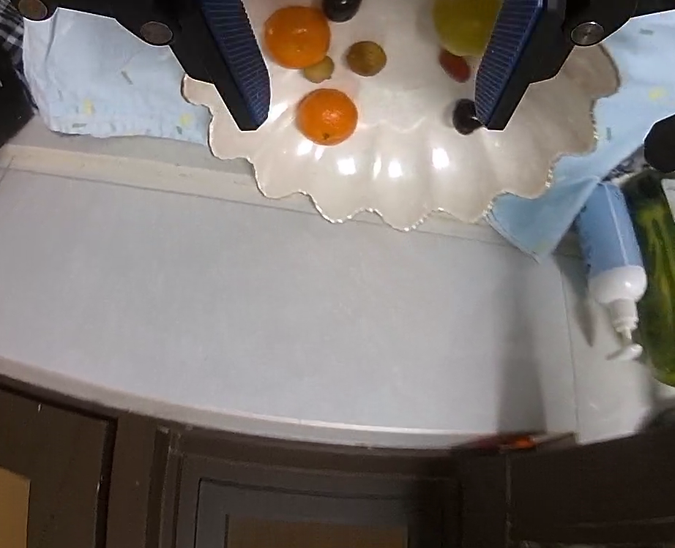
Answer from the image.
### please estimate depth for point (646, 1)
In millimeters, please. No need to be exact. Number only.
59

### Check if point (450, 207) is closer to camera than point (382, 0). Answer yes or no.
no

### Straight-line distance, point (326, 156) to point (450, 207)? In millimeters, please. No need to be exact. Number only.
116

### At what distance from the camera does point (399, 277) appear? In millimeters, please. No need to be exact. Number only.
394

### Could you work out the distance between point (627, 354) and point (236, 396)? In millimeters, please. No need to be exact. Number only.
335

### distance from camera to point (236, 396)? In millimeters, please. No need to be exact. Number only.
328

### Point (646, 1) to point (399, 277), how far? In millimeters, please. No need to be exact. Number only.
339

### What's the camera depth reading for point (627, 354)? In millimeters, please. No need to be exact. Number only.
341

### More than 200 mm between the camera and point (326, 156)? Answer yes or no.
yes

